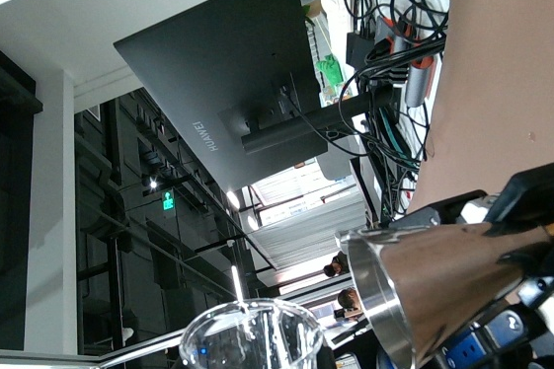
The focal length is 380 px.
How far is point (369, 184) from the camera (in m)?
1.180
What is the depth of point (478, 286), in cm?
12.6
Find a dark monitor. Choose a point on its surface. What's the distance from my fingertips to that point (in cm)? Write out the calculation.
Where the fingertips would meet: at (258, 362), depth ~ 16.4 cm
Dark monitor: at (214, 64), depth ~ 70.0 cm
Forward = object depth - fingertip depth = 70.0 - 16.4 = 53.6 cm
Right of the fingertips ~ -11.6 cm
Down from the fingertips ~ -35.2 cm
Straight-line distance = sqrt(forward**2 + right**2 + down**2) = sqrt(53.6**2 + (-11.6)**2 + (-35.2)**2) = 65.2 cm
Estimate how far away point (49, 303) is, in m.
2.720
